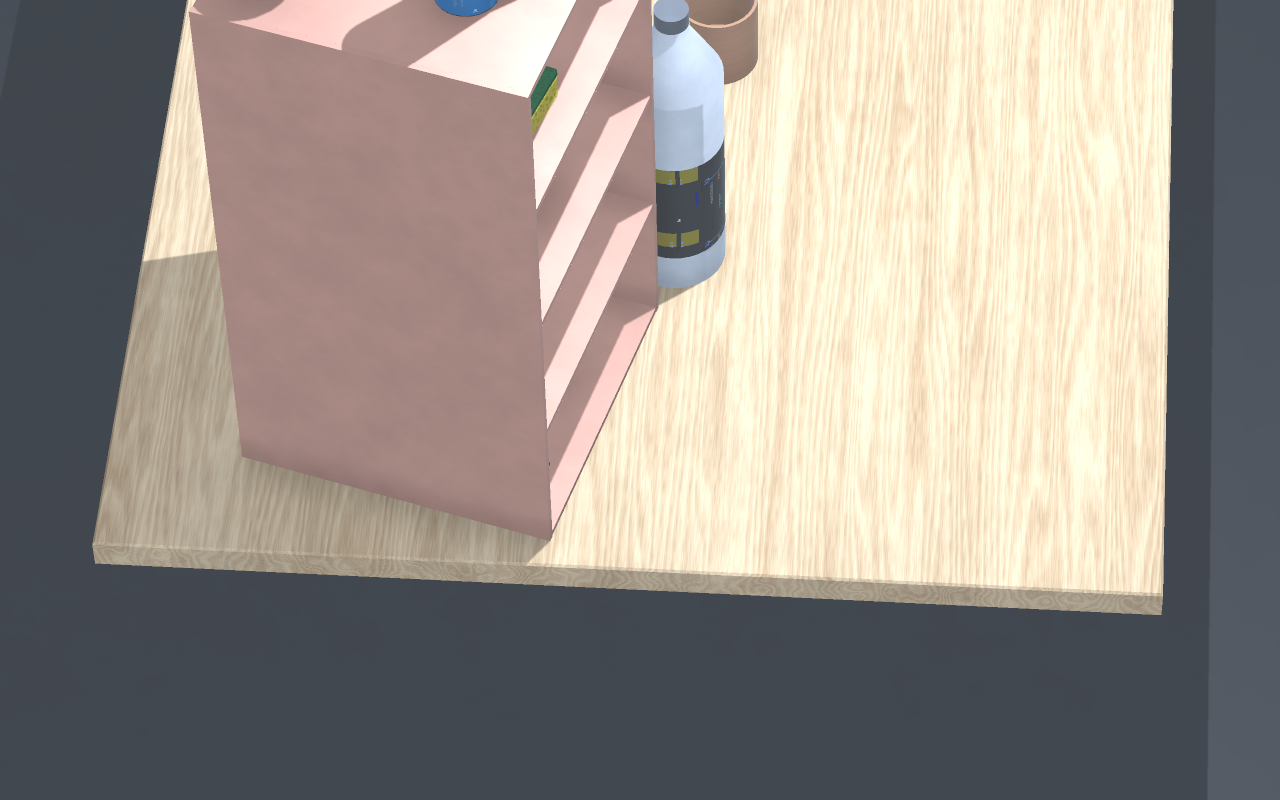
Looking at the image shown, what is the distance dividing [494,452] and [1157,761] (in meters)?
1.00

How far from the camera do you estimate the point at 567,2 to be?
13.947ft

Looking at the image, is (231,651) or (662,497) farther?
(231,651)

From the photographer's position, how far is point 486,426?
452.8 centimetres

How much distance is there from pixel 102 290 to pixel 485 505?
1164 mm

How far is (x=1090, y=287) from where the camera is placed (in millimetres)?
4787

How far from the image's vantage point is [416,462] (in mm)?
4601

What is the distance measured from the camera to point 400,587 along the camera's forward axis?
17.793 feet

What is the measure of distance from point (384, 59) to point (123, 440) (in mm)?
619

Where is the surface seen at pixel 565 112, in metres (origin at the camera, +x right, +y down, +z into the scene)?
(-0.060, -0.230, 4.364)

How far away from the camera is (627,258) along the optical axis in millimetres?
4629

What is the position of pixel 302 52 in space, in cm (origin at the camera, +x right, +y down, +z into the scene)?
(-26.3, -27.1, 424.1)

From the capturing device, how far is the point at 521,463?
4.55 m

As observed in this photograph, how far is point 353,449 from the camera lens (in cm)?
461.9

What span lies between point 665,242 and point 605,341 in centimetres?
10.1

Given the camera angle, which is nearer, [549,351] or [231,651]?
[549,351]

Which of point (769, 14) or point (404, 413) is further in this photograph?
point (769, 14)
